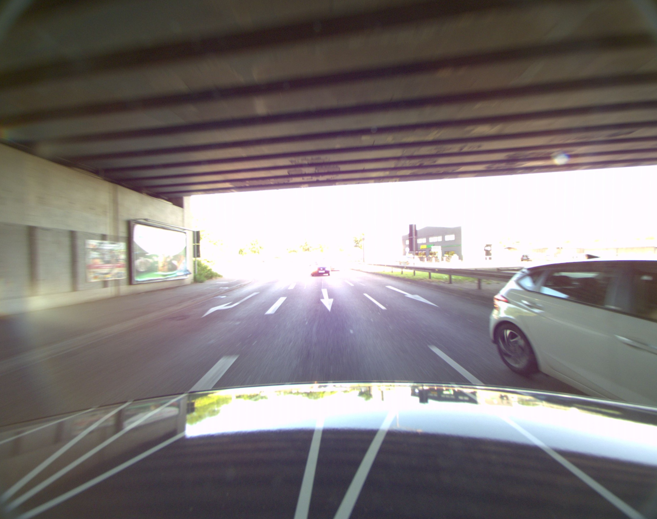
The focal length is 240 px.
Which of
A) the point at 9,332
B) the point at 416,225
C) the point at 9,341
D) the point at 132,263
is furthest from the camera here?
the point at 416,225

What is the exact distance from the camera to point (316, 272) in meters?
20.4

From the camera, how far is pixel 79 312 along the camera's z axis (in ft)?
24.2

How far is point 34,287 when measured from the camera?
6.91 metres

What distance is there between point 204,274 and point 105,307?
28.0ft

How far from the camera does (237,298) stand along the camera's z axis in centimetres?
1097

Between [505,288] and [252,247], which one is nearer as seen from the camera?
[505,288]

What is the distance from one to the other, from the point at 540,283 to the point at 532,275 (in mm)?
397

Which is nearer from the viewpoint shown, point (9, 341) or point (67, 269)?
point (9, 341)

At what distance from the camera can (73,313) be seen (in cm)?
726

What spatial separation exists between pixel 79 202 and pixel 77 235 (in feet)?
3.75

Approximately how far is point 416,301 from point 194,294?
9572mm

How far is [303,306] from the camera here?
27.4 feet

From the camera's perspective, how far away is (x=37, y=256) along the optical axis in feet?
23.0

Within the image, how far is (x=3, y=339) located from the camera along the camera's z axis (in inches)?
194

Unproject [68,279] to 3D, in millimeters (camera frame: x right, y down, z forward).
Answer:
(-8374, 655, 7811)

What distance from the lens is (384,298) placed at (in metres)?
9.34

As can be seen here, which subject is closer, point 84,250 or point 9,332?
point 9,332

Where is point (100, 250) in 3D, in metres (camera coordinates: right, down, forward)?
(-8.36, -0.31, 8.89)

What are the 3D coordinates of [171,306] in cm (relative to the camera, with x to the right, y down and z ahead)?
(-540, 165, 832)

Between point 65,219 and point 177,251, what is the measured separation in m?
5.42

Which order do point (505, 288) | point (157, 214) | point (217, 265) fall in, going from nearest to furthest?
point (505, 288) → point (157, 214) → point (217, 265)

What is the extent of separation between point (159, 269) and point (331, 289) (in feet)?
27.9
